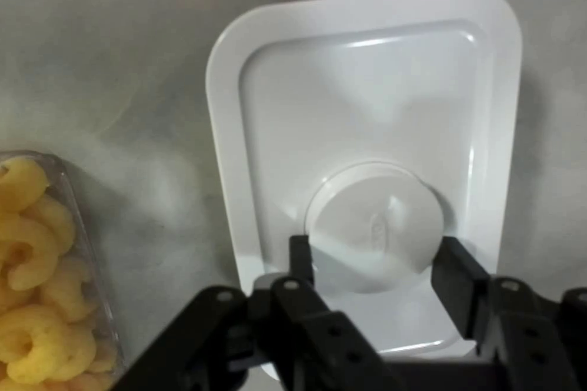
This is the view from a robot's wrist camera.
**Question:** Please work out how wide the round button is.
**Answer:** 5.0 cm

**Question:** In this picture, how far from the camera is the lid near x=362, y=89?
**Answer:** 14.8 cm

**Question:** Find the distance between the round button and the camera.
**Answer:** 15.7 cm

